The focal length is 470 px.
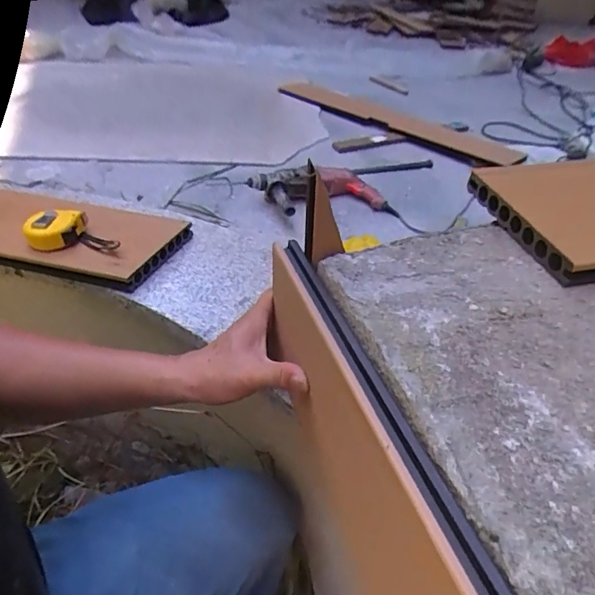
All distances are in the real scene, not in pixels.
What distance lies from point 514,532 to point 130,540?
41.6 cm

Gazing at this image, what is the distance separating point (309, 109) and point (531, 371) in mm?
2135

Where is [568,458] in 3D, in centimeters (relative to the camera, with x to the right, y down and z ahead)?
(15.0, 8.9, 26.3)

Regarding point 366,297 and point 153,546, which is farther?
point 153,546

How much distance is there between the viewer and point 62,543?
0.494 meters

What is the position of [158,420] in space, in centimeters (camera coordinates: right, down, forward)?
(-24.5, 21.8, 83.8)

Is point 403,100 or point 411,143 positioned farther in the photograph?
point 403,100

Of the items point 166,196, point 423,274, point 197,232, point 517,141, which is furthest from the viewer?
point 517,141

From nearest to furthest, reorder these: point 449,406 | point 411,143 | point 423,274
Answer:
point 449,406
point 423,274
point 411,143

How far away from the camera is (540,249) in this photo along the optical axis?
0.395 metres

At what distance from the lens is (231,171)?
1.579 meters

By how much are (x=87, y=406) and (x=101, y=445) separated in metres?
0.534

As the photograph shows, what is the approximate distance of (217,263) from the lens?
26.32 inches

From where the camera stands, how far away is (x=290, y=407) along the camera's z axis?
0.489 meters

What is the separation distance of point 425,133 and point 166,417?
1.456 meters

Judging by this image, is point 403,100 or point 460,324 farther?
point 403,100

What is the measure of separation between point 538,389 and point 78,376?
39.6 cm

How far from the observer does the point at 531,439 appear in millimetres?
272

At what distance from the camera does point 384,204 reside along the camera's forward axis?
1.450 meters

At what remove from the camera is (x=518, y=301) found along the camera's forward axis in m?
0.362

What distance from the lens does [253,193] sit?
145.6cm

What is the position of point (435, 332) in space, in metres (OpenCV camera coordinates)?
(0.097, 0.024, 0.332)

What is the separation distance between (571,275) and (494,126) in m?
2.137
